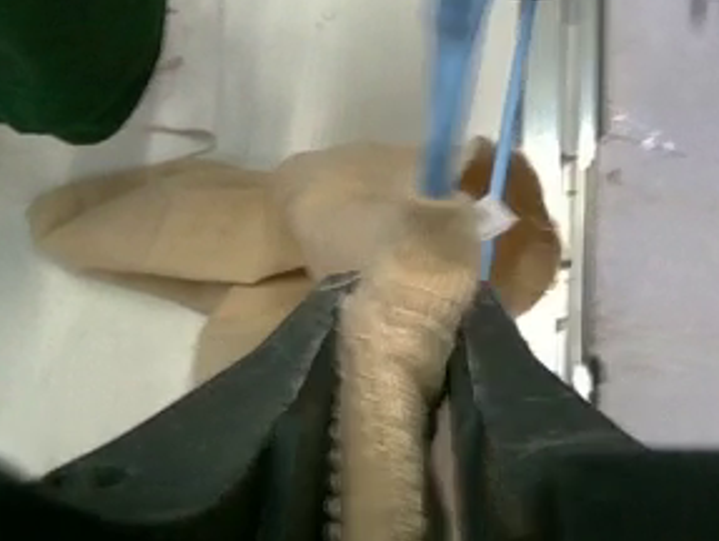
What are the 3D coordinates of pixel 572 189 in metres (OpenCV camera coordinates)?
(0.107, -0.041, 0.487)

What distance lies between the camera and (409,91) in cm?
50.2

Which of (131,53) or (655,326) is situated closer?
(131,53)

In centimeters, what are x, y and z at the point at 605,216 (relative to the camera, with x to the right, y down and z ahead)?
(12.1, -2.7, 47.7)

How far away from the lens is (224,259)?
451mm

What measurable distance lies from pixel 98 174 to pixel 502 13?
0.222 metres

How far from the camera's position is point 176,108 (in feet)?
1.639

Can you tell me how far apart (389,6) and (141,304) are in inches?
7.79

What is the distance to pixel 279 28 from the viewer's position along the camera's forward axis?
513mm

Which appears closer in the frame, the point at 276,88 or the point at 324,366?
the point at 324,366

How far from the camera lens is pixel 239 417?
9.5cm

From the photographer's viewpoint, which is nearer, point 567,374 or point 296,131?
point 567,374

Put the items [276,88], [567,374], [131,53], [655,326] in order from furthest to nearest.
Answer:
[276,88] → [655,326] → [131,53] → [567,374]

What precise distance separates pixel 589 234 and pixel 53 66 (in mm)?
259

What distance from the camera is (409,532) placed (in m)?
0.104

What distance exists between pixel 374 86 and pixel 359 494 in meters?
0.414

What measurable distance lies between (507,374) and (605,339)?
1.234ft

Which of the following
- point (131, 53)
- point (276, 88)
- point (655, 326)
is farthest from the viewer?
point (276, 88)

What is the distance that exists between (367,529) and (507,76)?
0.412 meters

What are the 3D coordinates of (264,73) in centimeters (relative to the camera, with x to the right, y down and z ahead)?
(-4.8, -10.2, 50.7)

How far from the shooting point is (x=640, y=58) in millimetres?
497

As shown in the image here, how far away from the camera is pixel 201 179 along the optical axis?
0.465 metres

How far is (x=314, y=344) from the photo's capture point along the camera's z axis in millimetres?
114
